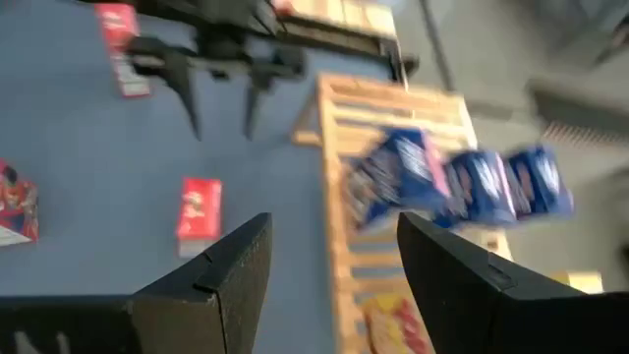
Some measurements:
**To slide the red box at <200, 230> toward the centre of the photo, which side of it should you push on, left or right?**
left

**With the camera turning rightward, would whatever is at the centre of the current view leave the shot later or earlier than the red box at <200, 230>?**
later

